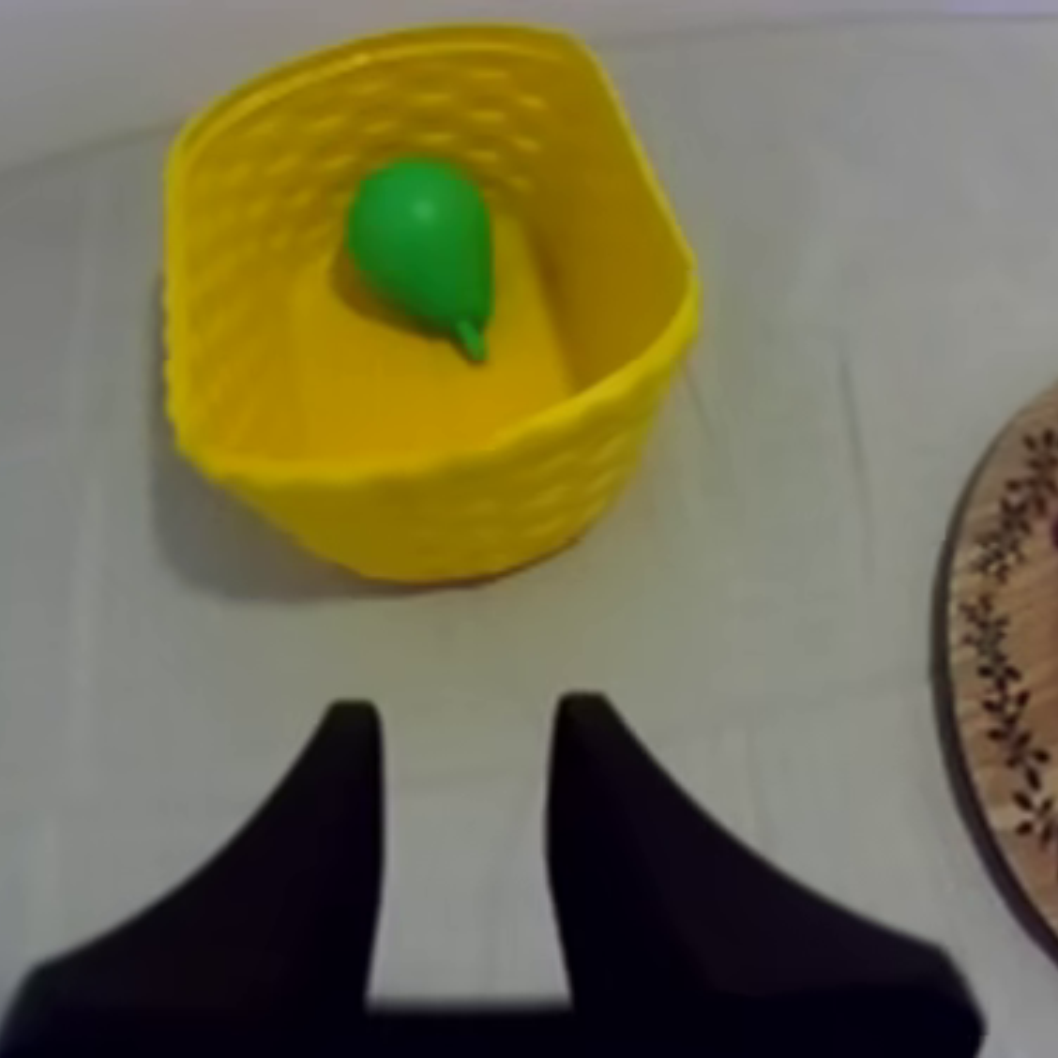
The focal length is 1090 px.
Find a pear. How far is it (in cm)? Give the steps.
Position in the image: (423, 251)
Opposite edges: (419, 156), (419, 330)
Size in pixels = 330 - 156 = 174 px
Actual size: about 8.1 cm
Distance from the camera = focal length * actual size / size in pixels = 1090 * 8.1 / 174 = 50.7 cm
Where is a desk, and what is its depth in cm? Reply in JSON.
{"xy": [12, 735], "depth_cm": 45.4}
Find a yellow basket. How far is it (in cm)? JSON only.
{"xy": [434, 507], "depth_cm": 37.7}
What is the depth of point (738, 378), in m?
0.493
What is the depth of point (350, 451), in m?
0.487
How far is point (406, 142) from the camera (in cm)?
49.6
